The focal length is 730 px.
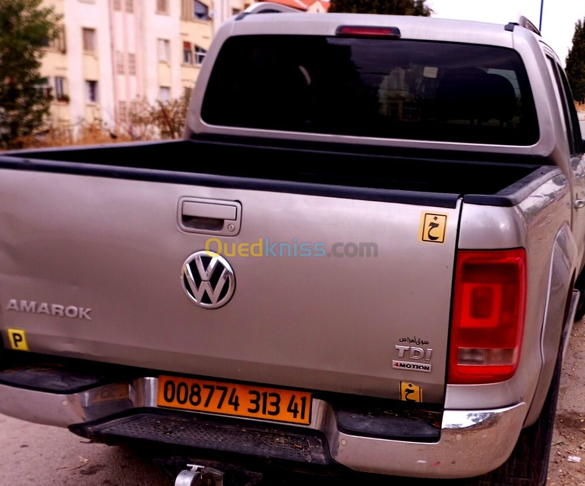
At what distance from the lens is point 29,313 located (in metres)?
2.57

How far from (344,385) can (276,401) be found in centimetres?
27

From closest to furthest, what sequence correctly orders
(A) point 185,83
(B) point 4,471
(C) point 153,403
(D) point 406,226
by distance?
(D) point 406,226 < (C) point 153,403 < (B) point 4,471 < (A) point 185,83

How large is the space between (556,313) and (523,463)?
24.7 inches

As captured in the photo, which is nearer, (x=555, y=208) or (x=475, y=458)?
(x=475, y=458)

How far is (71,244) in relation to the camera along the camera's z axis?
2435 mm

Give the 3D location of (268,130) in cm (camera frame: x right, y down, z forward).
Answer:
(-13, -62, 400)

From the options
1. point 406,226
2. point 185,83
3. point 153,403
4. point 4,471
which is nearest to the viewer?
point 406,226

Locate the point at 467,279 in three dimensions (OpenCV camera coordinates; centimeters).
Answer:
(52, 11, 215)

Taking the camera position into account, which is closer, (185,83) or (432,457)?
(432,457)

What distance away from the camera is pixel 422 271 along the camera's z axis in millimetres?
2158

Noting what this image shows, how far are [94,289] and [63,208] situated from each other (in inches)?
11.4

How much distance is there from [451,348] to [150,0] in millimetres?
45758

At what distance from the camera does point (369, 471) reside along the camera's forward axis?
2.29 meters

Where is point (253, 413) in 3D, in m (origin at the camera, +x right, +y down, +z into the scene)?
(-0.13, 0.58, 2.47)

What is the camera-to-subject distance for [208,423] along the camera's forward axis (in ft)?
8.21

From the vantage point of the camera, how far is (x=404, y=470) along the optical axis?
227cm

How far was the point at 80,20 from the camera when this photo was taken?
132 ft

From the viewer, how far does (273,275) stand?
2.28 metres

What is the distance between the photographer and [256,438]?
2425mm

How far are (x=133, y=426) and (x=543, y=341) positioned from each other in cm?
146

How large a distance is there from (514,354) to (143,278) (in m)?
1.21
